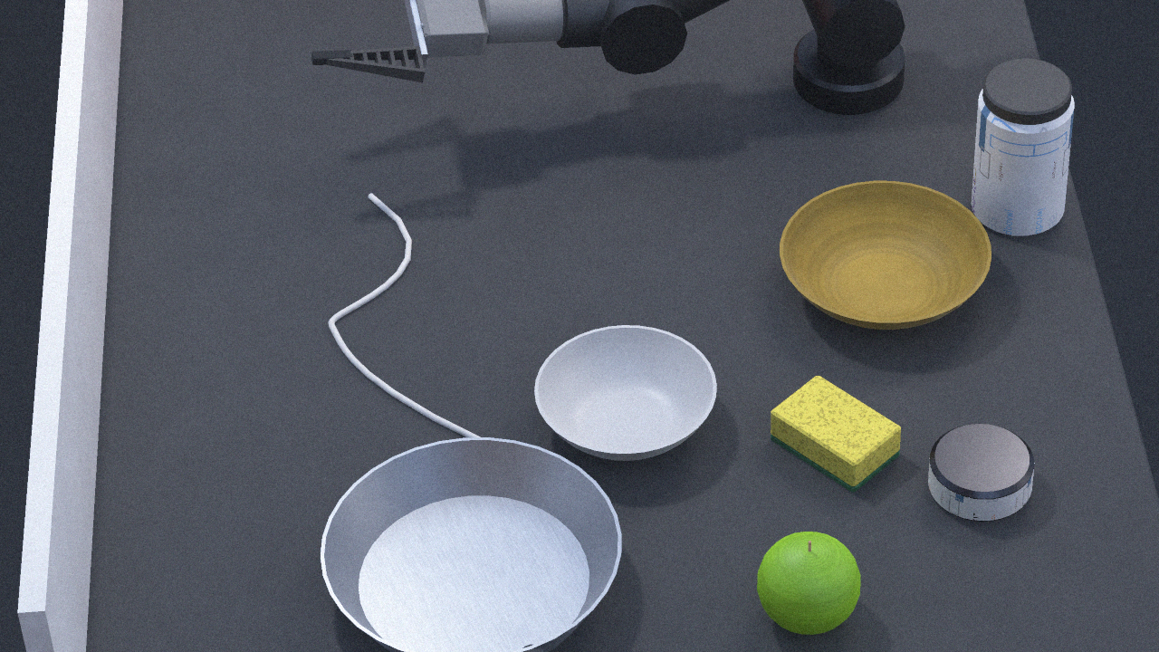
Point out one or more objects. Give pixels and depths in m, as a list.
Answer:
- sponge (835,433): 2.665 m
- pan (471,548): 2.627 m

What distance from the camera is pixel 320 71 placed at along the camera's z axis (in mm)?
3084

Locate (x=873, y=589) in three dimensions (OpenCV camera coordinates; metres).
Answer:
(0.235, 0.211, 2.586)

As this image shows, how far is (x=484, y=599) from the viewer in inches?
101.82

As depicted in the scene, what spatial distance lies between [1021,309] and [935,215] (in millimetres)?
119

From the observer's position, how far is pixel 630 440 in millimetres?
2710

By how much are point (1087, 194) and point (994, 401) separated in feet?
5.307

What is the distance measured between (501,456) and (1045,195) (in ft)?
1.825

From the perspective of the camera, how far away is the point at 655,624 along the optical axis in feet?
8.423

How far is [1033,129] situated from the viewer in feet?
9.163

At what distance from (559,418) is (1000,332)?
0.396 meters

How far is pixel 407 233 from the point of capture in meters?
2.905

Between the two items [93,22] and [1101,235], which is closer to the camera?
[93,22]

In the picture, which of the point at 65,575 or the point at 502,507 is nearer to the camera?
the point at 65,575

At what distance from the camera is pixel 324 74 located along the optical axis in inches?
121.24

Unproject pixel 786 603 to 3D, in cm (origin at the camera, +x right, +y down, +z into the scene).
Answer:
(16.0, 21.5, 251.1)

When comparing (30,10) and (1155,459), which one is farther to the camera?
(30,10)

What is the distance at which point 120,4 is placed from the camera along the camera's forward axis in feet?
10.330
